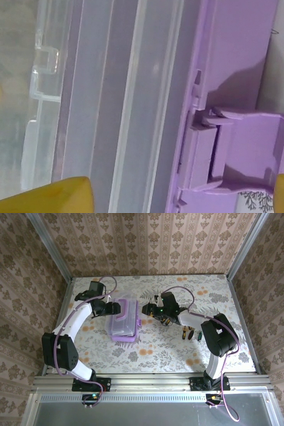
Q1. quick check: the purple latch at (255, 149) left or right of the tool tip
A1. right

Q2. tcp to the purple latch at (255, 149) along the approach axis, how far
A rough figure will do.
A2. around 2 in

